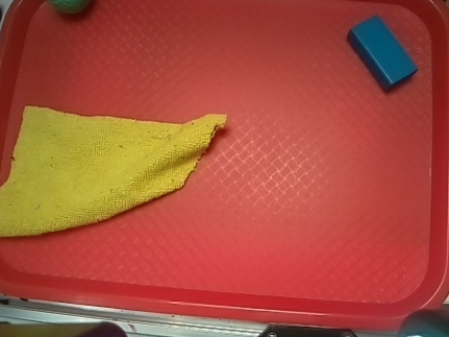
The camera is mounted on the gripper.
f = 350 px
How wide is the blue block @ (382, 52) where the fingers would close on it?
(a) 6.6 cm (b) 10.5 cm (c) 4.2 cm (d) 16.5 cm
c
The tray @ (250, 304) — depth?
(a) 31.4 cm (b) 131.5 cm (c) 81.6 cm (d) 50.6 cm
a
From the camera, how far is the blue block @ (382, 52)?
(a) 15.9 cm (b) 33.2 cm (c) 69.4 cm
b
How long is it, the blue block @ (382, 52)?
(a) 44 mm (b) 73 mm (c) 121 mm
b
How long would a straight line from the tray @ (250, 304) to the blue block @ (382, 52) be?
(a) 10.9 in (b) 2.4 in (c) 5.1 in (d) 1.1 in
a
